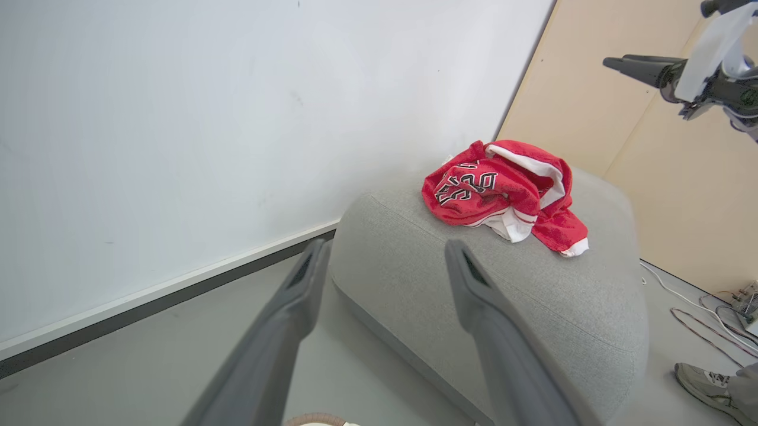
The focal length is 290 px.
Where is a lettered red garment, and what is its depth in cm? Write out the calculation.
Position in the image: (498, 188)
Endpoints: (500, 235), (526, 143)
Size in pixels = √((526 − 500)² + (235 − 143)²) = 96 px
Actual size ≈ 15.9 cm
Distance = focal length × actual size ÷ size in pixels = 290 × 15.9 ÷ 96 = 48.0 cm
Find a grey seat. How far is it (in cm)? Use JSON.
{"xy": [577, 297], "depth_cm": 41.9}
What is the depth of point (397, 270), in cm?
51.8
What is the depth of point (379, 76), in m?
0.747
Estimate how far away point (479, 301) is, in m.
0.078
